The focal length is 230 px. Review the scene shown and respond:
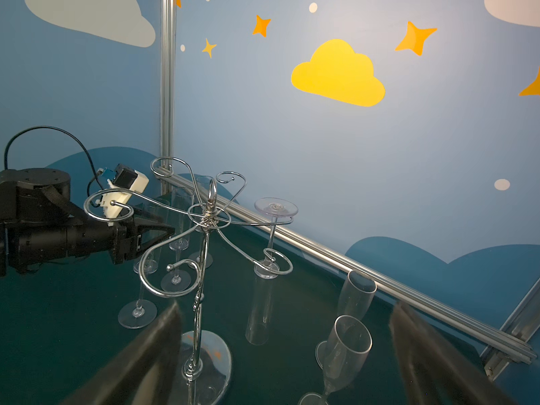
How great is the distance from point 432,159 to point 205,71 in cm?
73.6

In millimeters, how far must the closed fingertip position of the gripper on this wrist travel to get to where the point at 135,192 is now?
380

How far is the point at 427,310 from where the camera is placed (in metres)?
0.602

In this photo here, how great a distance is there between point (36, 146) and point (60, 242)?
46.2 cm

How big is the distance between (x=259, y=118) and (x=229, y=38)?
0.799 ft

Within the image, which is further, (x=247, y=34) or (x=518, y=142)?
(x=247, y=34)

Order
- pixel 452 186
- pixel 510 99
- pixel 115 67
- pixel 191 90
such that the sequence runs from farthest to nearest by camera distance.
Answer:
pixel 191 90
pixel 115 67
pixel 452 186
pixel 510 99

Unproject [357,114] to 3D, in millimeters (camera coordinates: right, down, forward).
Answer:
(232, -219, 571)

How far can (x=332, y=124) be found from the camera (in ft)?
2.002

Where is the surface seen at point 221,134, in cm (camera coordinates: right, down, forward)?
(-17.3, -23.1, 81.1)

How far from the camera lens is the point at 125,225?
398 millimetres

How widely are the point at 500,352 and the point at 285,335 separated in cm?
53.1

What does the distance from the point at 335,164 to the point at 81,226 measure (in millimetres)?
570

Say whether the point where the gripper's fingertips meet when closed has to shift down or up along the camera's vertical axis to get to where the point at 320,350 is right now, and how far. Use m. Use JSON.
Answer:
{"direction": "down", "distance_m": 0.263}

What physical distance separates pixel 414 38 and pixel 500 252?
0.507m

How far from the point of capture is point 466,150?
0.485m

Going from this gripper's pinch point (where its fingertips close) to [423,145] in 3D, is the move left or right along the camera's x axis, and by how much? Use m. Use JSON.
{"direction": "right", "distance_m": 0.367}

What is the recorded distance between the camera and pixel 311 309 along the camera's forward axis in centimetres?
61.5

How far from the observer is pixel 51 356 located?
17.50 inches

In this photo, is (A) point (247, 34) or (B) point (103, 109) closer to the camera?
(A) point (247, 34)

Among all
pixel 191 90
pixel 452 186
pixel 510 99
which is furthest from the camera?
pixel 191 90

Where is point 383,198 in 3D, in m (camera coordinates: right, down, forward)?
(0.312, -0.013, 0.608)

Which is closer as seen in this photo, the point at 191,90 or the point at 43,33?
the point at 43,33

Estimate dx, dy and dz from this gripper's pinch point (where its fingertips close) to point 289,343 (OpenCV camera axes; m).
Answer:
(0.040, 0.248, 0.430)

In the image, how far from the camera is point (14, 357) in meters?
0.436

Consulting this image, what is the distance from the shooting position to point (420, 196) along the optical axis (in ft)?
1.845

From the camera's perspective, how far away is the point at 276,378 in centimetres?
46.6
